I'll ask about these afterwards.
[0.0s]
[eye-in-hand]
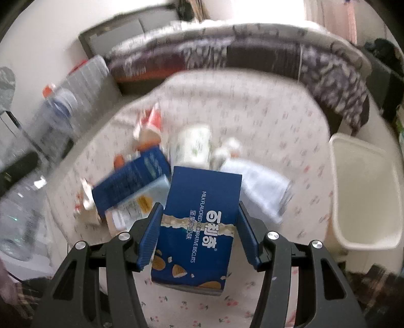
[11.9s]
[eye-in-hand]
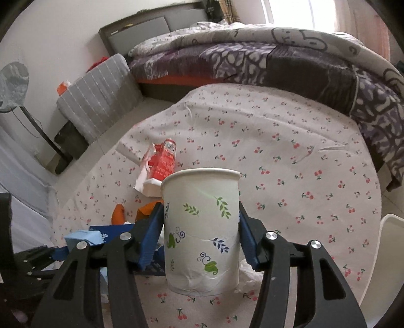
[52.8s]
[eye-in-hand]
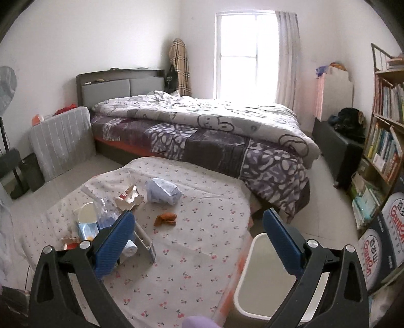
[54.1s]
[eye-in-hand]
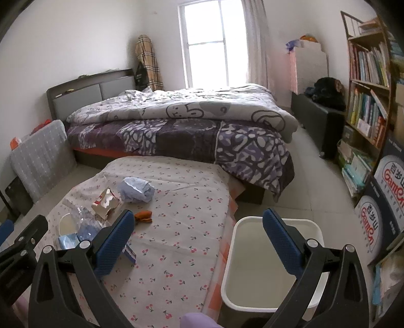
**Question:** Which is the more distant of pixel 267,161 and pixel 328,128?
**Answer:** pixel 328,128

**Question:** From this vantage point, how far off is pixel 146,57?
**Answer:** 213.9 cm

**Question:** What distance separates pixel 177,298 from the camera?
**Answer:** 20.0 cm

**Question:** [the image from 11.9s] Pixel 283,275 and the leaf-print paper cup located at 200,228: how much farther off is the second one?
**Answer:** 4.1 cm

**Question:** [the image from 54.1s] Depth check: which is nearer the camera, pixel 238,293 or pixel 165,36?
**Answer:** pixel 238,293

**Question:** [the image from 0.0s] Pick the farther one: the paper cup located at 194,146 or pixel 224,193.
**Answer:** the paper cup located at 194,146

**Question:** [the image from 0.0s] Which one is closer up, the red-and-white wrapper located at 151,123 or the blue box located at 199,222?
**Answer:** the blue box

